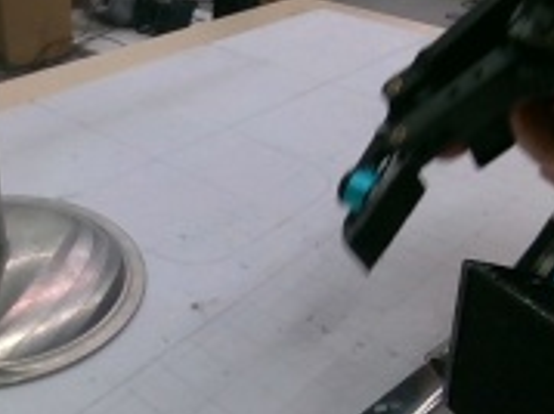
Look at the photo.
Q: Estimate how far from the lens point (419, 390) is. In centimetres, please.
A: About 27.8 cm.
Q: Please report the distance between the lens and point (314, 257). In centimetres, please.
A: About 35.7 cm.
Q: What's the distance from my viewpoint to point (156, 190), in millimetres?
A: About 398 mm.
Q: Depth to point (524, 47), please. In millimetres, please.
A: About 245 mm.
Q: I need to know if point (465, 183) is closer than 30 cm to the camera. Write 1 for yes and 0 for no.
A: 0
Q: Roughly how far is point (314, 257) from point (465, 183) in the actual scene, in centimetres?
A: About 14.4 cm.
